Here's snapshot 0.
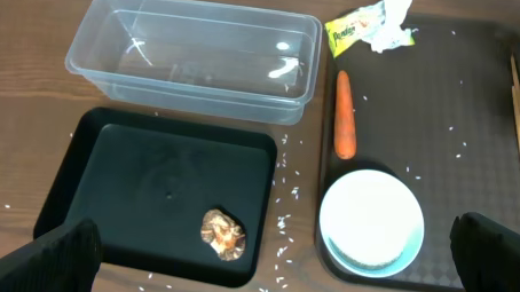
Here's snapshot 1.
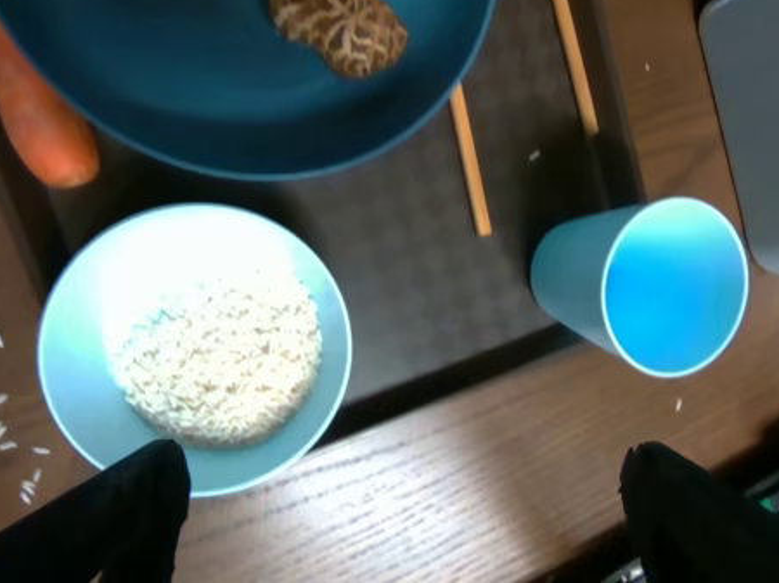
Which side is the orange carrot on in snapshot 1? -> Left.
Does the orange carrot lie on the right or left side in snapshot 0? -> Right.
